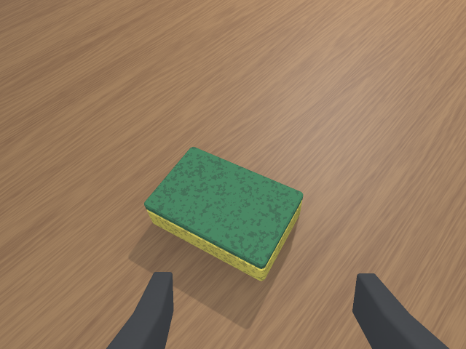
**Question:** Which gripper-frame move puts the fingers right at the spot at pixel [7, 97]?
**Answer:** left: 9.5 inches; up: 2.5 inches; forward: 9.8 inches

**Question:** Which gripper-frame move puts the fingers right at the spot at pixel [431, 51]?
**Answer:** right: 7.8 inches; up: 4.3 inches; forward: 10.2 inches

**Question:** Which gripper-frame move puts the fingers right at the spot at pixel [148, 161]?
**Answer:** left: 3.2 inches; up: 0.6 inches; forward: 6.6 inches

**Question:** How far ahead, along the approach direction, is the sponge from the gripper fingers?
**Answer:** about 3.6 inches

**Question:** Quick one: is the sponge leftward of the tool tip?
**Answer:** yes

